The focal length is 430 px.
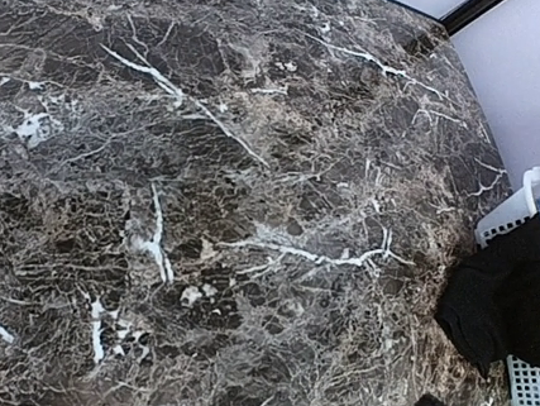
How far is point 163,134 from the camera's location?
12.54 inches

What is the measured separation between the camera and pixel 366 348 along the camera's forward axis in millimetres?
366

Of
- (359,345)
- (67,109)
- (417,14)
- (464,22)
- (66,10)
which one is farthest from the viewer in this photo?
(464,22)

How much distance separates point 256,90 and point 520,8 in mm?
636

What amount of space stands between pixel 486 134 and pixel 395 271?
0.393 meters

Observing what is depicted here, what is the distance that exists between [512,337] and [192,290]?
394 millimetres

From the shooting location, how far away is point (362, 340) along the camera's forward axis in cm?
36.6

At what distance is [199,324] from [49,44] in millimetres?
236

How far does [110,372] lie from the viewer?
0.793 feet

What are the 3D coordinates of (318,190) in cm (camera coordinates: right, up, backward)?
(4.3, 1.1, -39.2)

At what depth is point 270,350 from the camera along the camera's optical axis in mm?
311

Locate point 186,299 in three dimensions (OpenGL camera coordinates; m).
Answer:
(-0.056, -0.066, -0.287)

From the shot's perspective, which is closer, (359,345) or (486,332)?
(359,345)

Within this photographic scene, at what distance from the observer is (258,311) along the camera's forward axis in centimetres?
31.7

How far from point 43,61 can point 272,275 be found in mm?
239

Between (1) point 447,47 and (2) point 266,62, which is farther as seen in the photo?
(1) point 447,47

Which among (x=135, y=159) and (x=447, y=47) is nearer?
(x=135, y=159)

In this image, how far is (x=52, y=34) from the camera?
0.946 feet

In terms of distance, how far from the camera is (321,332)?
13.52 inches

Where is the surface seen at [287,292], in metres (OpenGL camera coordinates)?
(0.014, -0.070, -0.337)

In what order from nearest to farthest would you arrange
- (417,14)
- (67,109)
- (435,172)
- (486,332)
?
(67,109) → (486,332) → (435,172) → (417,14)

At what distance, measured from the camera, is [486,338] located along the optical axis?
0.461m

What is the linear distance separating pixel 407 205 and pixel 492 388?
0.867 ft
